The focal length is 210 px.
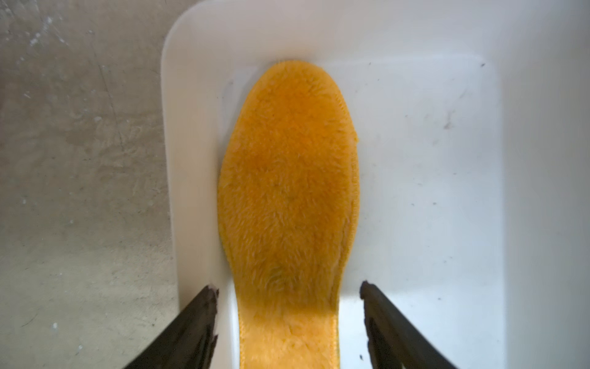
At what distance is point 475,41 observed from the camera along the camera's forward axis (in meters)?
0.111

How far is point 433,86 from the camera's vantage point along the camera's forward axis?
122 millimetres

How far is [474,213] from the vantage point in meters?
0.123

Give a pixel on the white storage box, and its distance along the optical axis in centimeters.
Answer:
(431,160), 12.3 centimeters

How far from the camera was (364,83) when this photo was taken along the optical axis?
0.122 meters

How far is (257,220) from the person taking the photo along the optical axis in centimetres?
11.2

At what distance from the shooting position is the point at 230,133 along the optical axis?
0.406 ft

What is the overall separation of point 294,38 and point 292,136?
4.5 centimetres

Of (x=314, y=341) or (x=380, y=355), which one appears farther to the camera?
(x=314, y=341)

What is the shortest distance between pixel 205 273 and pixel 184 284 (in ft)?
0.047

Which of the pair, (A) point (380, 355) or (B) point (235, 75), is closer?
(A) point (380, 355)

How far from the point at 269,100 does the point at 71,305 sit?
17.4cm

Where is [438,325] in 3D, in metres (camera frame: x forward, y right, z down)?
(0.125, 0.088, 0.082)

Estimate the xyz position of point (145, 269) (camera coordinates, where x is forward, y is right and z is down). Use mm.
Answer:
(130, -93, 52)

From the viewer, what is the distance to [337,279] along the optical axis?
0.111 m

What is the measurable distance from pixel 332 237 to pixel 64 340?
0.182 meters

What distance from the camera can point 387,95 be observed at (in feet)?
0.400
